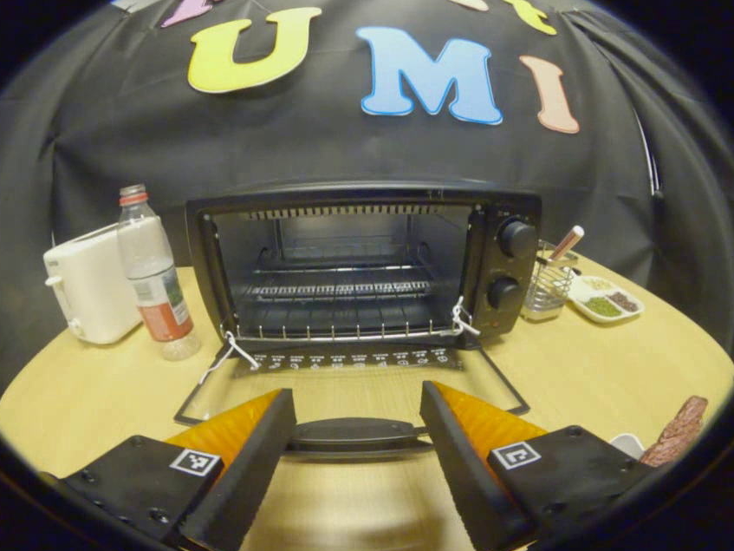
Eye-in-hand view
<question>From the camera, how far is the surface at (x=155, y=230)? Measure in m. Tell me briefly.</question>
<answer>Around 0.229 meters.</answer>
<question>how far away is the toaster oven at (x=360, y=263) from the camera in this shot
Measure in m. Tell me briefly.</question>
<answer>About 0.474 meters.</answer>
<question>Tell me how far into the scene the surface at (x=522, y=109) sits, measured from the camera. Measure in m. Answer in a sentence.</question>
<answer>I'd estimate 0.511 meters.</answer>
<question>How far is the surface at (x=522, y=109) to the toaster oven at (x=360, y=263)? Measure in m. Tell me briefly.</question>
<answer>Close to 0.629 meters.</answer>
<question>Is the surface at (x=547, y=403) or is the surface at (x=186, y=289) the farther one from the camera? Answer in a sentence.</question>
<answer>The surface at (x=186, y=289) is the farther one.</answer>
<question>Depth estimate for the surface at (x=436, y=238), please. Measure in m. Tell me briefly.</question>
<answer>0.358 meters from the camera.</answer>
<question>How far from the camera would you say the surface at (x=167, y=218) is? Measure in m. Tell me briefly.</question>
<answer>Roughly 0.509 meters.</answer>
